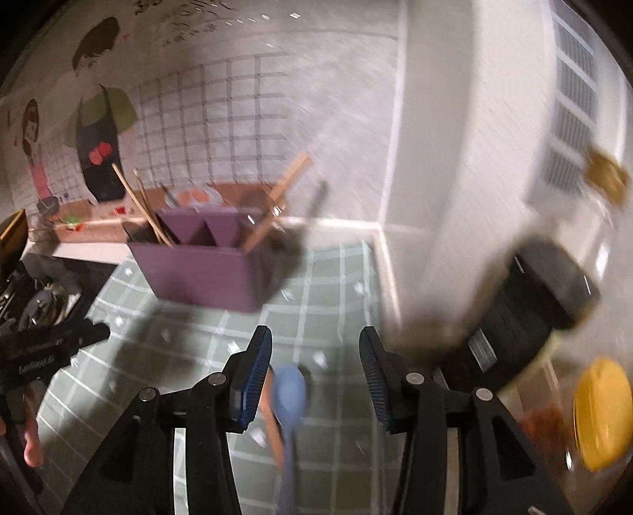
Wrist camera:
Query: What's the distance to the point at (331, 396) from the camera position? Answer in a sentence.
Result: The camera is separated from the point at (331, 396) by 9 inches.
Query: Which of these two is further from the camera: the point at (462, 277), the point at (401, 232)? Answer in a sentence.
Result: Of the point at (462, 277) and the point at (401, 232), the one sitting further away is the point at (401, 232).
Query: Please tell me the depth of the point at (254, 146) as seen from the camera. Answer in a sentence.
Result: The photo places the point at (254, 146) at a depth of 12 inches.
Query: The point at (395, 132) — depth? Answer in a sentence.
Result: The point at (395, 132) lies at roughly 11 inches from the camera.
Query: If you measured from the camera, would the point at (294, 332) or the point at (429, 384) be closer? Answer in a sentence.
Result: Of the point at (294, 332) and the point at (429, 384), the camera is closer to the point at (429, 384).
Query: For the log: distance between the point at (331, 396) and the point at (395, 132)? Answer in a sentence.
Result: The estimated distance from the point at (395, 132) to the point at (331, 396) is 13 inches.
Query: In the actual world, the point at (462, 277) is how far from the point at (429, 384)? Answer in a sentence.
Result: The point at (429, 384) lies at a distance from the point at (462, 277) of about 5 inches.
Query: How far is the point at (294, 332) located from the point at (401, 232)? Answer in a sentence.
Result: Measured point to point, the point at (294, 332) and the point at (401, 232) are 7 inches apart.
